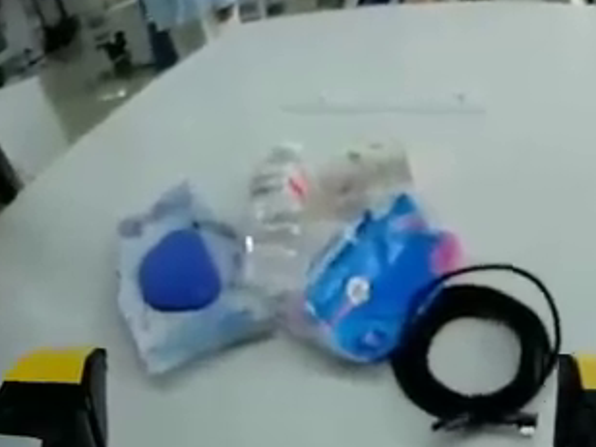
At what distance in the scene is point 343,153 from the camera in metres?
0.364

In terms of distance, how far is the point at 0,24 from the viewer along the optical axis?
374.7 centimetres

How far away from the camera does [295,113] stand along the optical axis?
1.897ft

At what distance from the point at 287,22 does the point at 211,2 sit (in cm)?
73.6

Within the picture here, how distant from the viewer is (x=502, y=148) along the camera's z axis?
0.401 metres

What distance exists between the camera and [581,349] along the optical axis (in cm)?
22.0

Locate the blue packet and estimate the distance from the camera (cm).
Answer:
(370, 266), 29.5 cm

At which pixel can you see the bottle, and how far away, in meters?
(281,198), 0.346 meters

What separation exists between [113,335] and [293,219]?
7.74 inches

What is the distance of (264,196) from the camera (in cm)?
35.0

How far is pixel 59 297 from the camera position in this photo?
396 millimetres

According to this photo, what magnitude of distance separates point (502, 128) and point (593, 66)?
26.8 cm

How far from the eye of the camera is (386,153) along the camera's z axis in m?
0.345

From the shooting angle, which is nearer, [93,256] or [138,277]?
[138,277]

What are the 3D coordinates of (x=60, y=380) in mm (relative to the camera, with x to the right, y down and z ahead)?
(-57, 39, 82)

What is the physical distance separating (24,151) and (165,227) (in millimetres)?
1884

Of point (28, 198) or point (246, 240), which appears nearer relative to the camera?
point (246, 240)

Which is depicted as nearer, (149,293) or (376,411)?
(376,411)

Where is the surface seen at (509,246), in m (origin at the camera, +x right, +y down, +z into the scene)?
(0.173, 0.023, 0.305)

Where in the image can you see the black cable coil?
[475,347]
